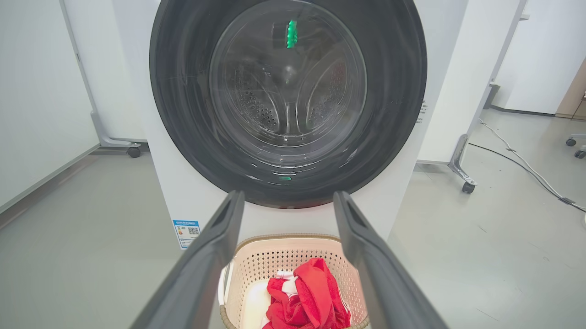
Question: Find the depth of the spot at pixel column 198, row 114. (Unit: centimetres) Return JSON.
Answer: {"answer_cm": 41.9}

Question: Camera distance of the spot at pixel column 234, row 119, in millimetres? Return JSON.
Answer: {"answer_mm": 459}

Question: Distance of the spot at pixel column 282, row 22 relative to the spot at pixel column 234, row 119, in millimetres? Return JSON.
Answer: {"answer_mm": 201}

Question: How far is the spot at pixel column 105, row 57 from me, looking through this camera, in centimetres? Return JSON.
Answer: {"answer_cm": 82.8}

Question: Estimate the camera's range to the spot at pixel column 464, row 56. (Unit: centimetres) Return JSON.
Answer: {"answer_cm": 85.8}

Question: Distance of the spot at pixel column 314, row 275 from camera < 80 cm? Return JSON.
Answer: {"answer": true}

